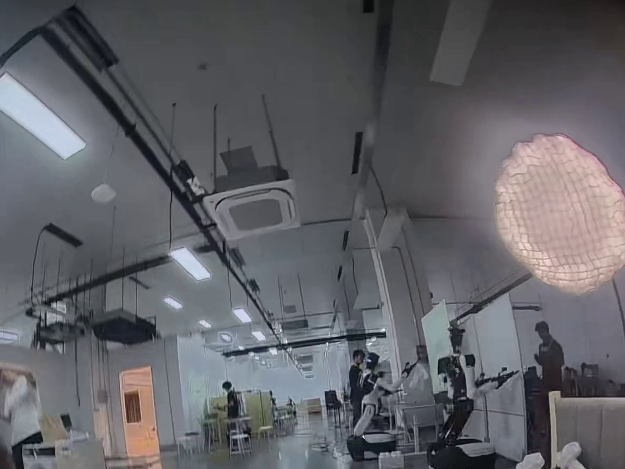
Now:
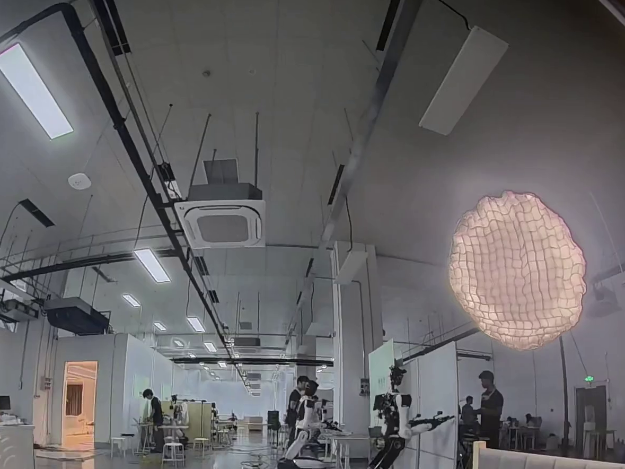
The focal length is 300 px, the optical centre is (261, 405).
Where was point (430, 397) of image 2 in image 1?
[491, 354]
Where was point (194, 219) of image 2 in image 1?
[226, 211]
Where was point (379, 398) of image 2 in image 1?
[442, 362]
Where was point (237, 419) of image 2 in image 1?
[295, 404]
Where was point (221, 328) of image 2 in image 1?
[267, 315]
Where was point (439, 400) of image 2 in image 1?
[501, 357]
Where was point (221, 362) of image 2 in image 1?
[272, 349]
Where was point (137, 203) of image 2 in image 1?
[163, 205]
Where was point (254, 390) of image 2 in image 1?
[307, 373]
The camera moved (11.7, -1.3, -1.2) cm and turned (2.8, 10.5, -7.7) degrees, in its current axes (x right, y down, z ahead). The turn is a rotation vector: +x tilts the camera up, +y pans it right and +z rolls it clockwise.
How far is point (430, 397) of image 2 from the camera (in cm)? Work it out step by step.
Match in image 1: (491, 354)
Lens distortion: too large to triangulate
Depth ~ 322.0 cm
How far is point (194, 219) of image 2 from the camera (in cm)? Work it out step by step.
Match in image 1: (226, 211)
Lens distortion: too large to triangulate
Depth ~ 303.4 cm
